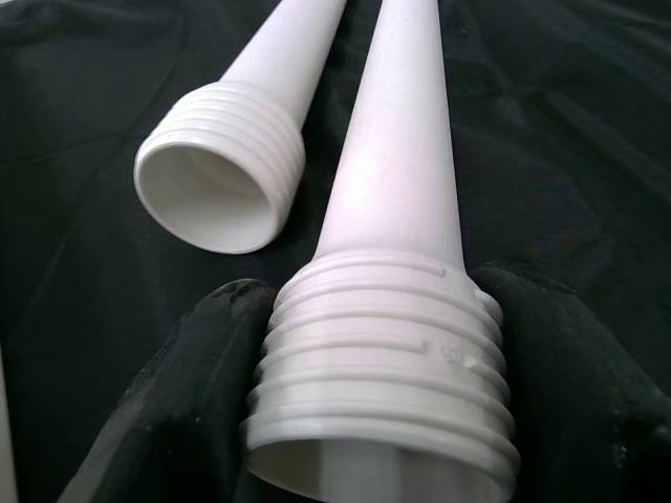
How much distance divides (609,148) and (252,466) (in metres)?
0.155

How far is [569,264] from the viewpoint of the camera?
0.124m

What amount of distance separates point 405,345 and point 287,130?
86 mm

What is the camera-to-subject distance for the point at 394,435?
5.4cm

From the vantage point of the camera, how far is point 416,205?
0.094 m

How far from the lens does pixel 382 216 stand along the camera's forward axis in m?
0.090

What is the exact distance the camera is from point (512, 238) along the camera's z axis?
0.433ft

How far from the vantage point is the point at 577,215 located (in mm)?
135

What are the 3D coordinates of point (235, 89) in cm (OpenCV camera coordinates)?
(-2.9, -4.6, 12.4)

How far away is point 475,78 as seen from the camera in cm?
19.6

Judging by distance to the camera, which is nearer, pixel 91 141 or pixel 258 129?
pixel 258 129

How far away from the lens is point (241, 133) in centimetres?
11.2

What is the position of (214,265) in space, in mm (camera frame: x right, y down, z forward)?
(-38, 6, 135)

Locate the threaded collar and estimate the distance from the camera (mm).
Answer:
[388, 367], 59 mm

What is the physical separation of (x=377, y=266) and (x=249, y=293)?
2.6cm

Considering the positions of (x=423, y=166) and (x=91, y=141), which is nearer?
(x=423, y=166)

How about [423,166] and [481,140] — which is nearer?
[423,166]

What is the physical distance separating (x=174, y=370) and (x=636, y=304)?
4.65 inches
